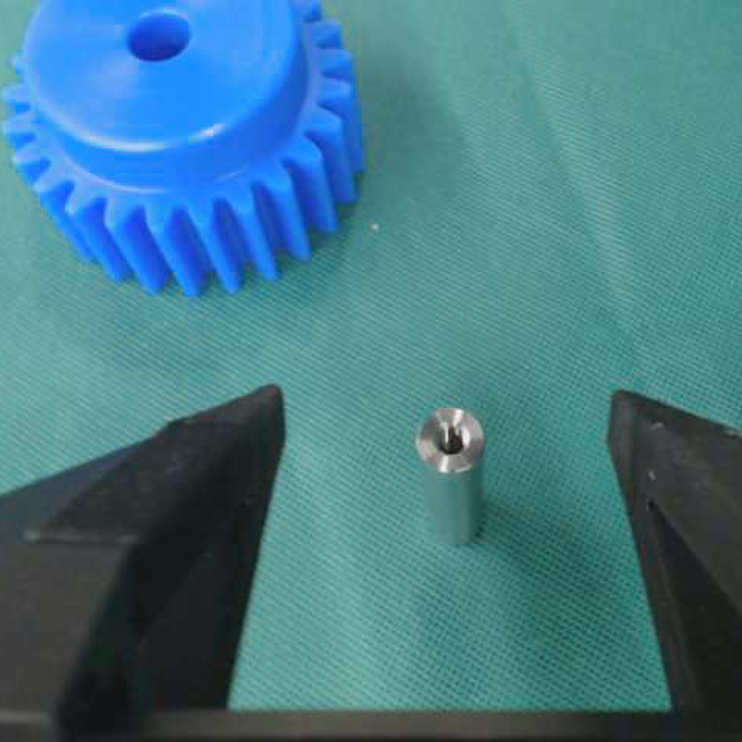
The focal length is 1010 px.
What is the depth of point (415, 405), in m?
0.23
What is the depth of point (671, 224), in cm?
24.3
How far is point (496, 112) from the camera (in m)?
0.26
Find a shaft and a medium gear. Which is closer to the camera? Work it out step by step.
Shaft: pixel (452, 472), depth ≈ 16.9 cm
Medium gear: pixel (183, 138), depth ≈ 20.2 cm
Compare the depths: 16.9 < 20.2
Closer: shaft
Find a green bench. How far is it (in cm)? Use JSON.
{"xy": [710, 201], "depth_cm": 24.6}
